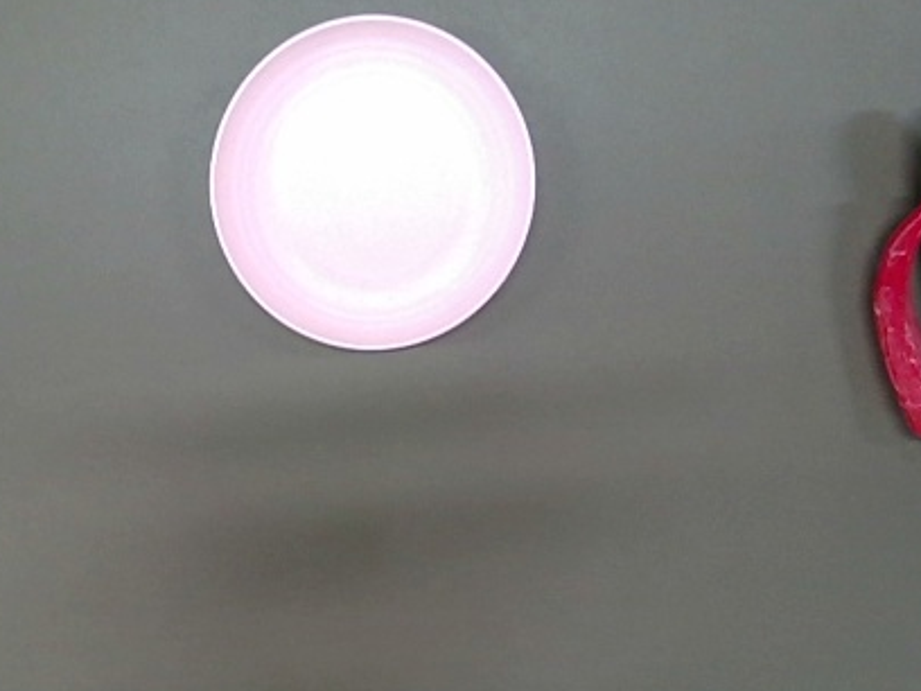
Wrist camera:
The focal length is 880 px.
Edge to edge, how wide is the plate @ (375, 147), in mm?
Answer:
About 196 millimeters across.
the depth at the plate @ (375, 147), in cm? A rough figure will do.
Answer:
Around 54 centimeters.
